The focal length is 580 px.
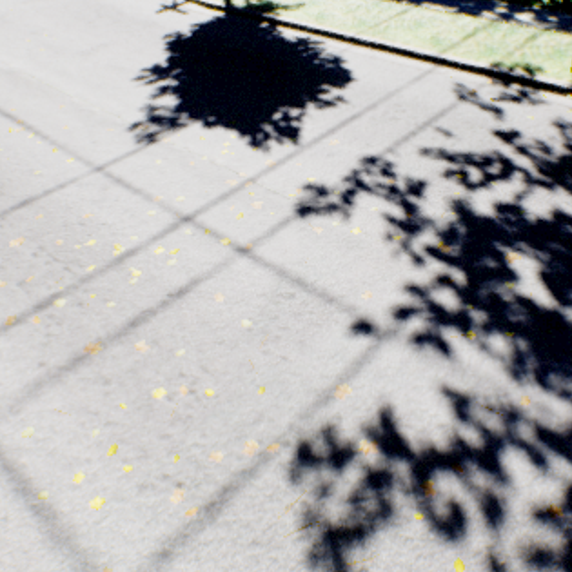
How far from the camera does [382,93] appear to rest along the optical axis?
846cm

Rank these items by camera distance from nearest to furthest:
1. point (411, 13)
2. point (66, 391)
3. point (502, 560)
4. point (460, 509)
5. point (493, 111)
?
point (502, 560), point (460, 509), point (66, 391), point (493, 111), point (411, 13)

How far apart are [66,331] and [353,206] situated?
3166mm

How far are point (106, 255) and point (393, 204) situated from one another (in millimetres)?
3121

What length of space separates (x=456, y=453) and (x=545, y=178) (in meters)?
3.77

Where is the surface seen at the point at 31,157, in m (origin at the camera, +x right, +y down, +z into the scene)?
(-3.42, -1.79, 7.82)

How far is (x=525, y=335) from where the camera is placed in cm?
488

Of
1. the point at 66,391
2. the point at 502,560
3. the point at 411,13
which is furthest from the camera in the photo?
the point at 411,13

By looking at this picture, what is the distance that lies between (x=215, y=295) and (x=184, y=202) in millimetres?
1661

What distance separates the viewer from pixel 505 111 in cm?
774

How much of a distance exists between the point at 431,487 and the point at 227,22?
10.3m

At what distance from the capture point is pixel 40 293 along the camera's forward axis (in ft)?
19.0

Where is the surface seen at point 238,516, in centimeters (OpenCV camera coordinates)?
(-29, 145, 404)

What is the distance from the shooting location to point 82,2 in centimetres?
1323

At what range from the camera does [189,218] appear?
6.48 m

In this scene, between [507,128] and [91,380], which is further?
[507,128]

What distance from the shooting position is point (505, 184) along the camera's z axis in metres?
6.47

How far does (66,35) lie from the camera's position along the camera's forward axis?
1156 cm

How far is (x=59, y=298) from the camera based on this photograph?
571 centimetres

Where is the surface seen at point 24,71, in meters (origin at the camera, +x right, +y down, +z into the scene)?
(-4.69, -3.91, 10.20)

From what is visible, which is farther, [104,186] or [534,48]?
[534,48]

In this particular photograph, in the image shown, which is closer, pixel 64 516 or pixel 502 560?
pixel 502 560

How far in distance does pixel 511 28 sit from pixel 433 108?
3378mm
